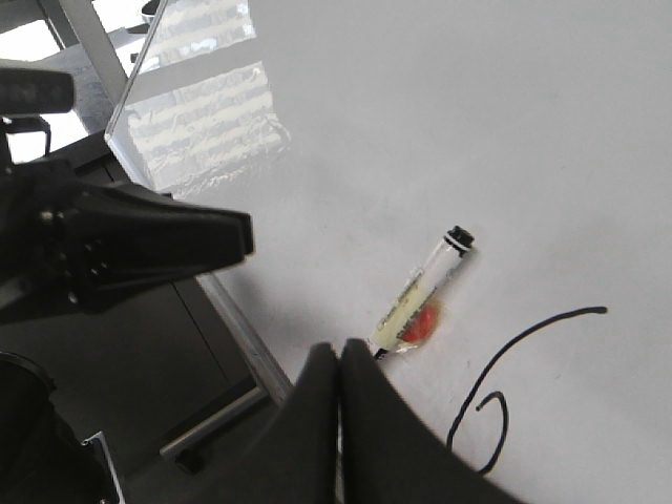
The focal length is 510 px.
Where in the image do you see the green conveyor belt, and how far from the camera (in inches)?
green conveyor belt not visible
Work out how far the surface at [465, 18] is from the surface at [384, 261]. No need to be exact.
7 inches
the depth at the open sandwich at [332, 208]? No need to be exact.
not in this picture
I'd like the distance from the camera to the marker at [420, 299]. No need to be exact.
11 inches
How much distance lies between the surface at [26, 111] and the surface at [625, 263], point to point? No need to be exact.
11 inches
